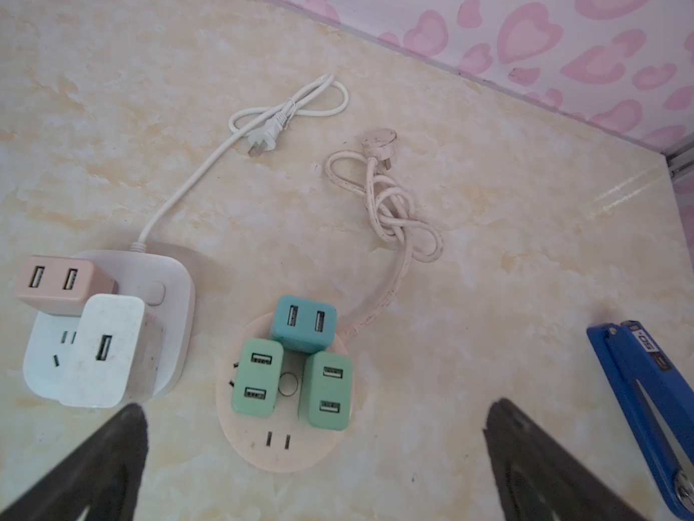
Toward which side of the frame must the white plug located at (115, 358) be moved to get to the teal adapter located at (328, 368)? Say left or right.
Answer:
right
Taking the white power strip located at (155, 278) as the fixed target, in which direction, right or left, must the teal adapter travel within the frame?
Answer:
left
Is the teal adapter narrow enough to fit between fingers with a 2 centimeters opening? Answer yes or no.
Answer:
no
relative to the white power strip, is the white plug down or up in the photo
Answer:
down
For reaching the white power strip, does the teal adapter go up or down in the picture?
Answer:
up
